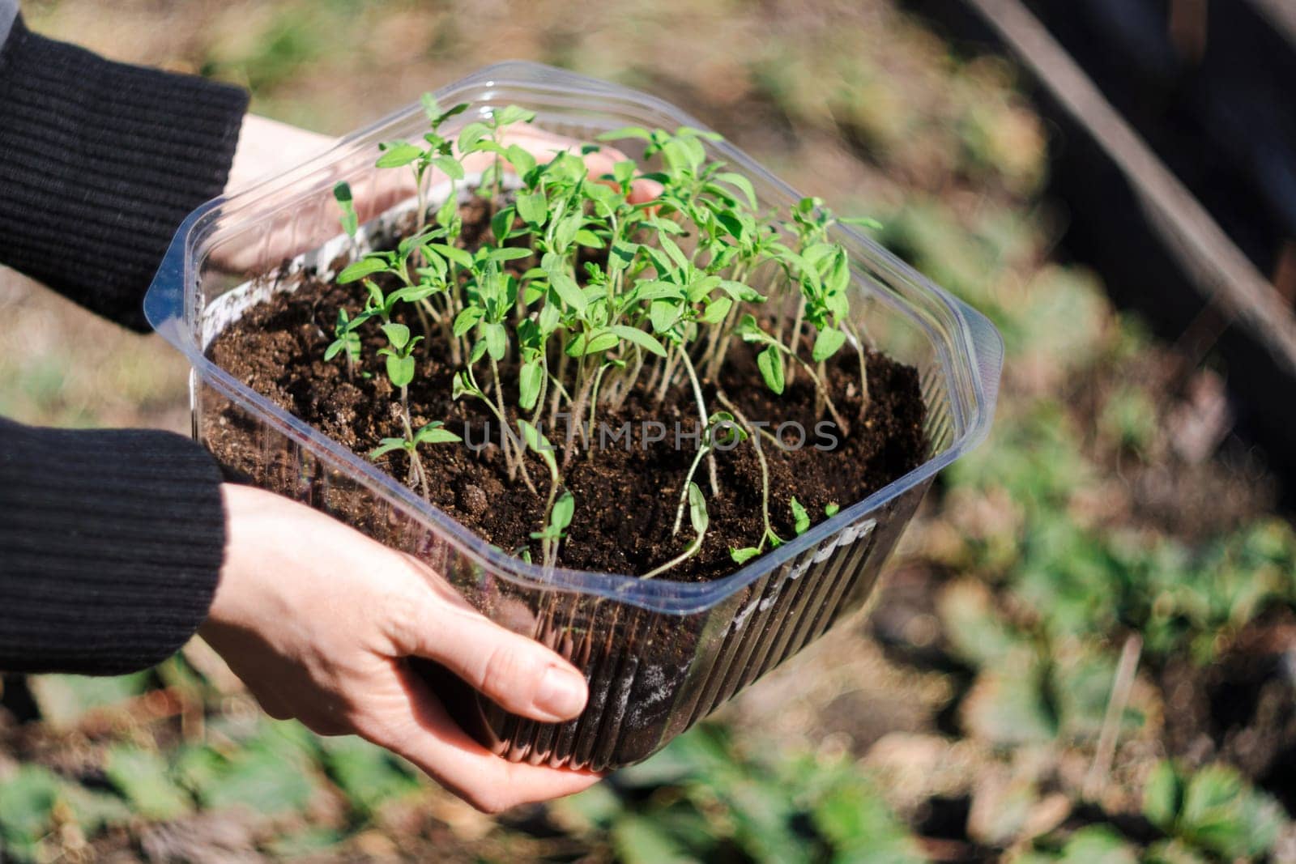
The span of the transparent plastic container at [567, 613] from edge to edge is 19.5 cm.
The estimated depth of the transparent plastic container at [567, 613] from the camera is 52.2 cm.
